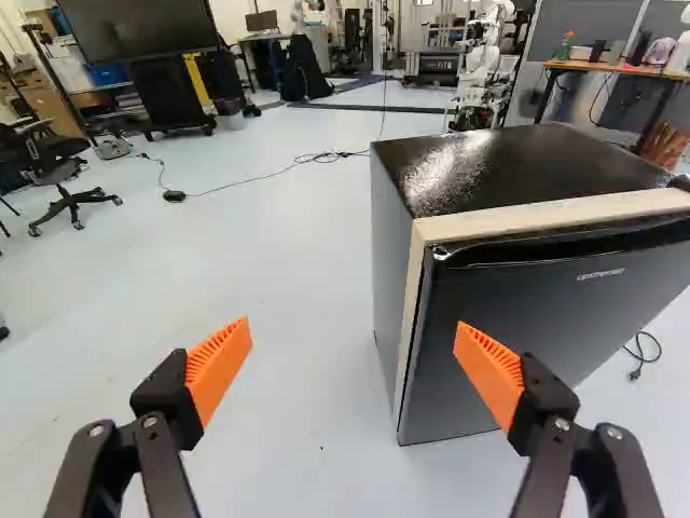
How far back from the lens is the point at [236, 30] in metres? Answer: 4.77 m
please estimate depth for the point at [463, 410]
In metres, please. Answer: 0.66 m
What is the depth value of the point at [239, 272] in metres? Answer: 1.45 m
